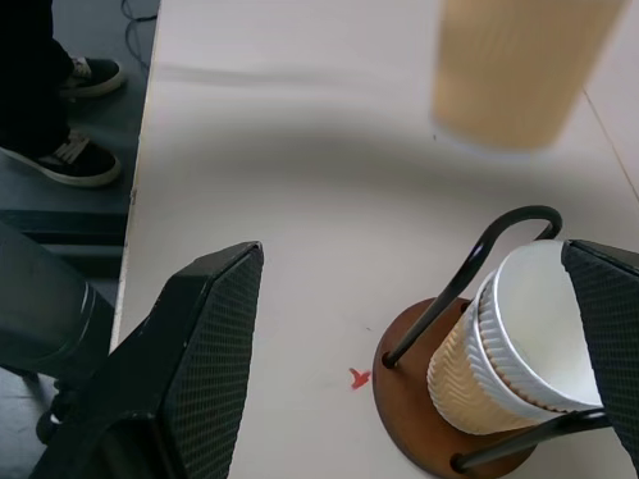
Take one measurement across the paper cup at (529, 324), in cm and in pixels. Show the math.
Actual size: about 6.1 cm
Opposite edges: (513, 251), (549, 408)
Apparent size = sqrt((549 - 513)^2 + (408 - 251)^2) = 161 px
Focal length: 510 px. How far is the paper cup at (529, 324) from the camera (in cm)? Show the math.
Depth = focal length * actual size / apparent size = 510 * 6.1 / 161 = 19.3 cm
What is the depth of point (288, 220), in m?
0.338
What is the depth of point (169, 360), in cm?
6.2
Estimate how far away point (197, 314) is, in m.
0.070
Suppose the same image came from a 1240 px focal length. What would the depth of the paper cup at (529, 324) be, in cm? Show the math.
Depth = focal length * actual size / apparent size = 1240 * 6.1 / 161 = 47.0 cm
